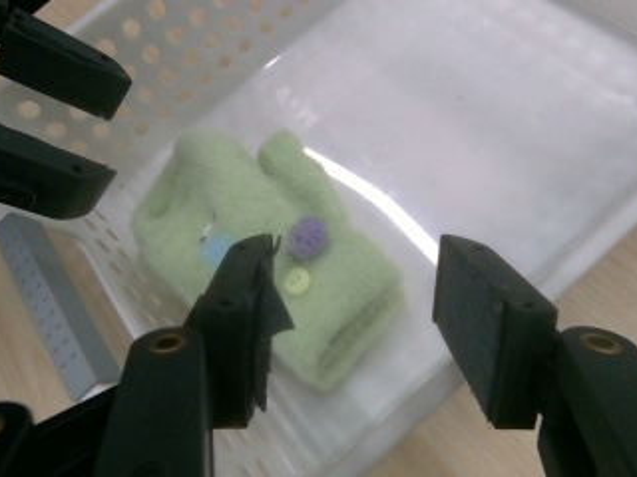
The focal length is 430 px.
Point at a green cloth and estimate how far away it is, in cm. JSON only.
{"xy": [223, 197], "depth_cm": 16.7}
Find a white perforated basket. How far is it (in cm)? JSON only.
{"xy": [504, 122], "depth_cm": 21.1}
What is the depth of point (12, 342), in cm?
23.9
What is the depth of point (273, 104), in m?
0.248
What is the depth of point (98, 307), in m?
0.228
